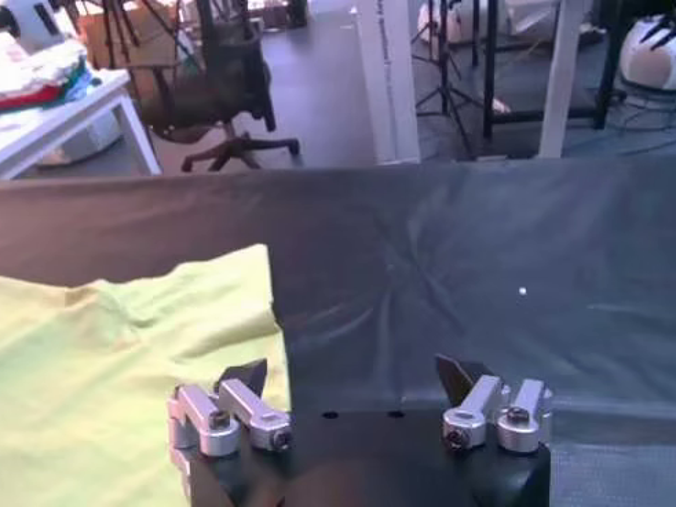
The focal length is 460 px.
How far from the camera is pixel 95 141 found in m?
2.720

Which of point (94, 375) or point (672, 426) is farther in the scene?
point (94, 375)

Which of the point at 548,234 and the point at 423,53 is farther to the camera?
the point at 423,53

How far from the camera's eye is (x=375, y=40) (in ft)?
3.426

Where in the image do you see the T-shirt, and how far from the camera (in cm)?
(54, 372), 37.4 cm

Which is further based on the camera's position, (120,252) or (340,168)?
(340,168)

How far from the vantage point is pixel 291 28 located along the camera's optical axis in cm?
470.5

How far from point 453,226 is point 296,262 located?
0.156m

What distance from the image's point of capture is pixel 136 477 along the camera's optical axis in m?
0.291

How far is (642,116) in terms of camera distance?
6.940ft

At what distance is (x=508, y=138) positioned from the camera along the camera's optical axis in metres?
2.114

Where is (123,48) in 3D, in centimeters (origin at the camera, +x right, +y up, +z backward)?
(-121.6, 115.5, -255.0)

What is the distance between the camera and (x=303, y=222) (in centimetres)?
49.0

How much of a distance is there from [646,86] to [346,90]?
5.557 feet

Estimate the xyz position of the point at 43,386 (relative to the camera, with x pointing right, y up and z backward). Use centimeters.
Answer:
(-24.2, -10.9, -36.5)

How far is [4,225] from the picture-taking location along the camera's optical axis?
0.597 meters

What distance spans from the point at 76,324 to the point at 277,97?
298.8cm

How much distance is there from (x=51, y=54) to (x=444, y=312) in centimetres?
113.8
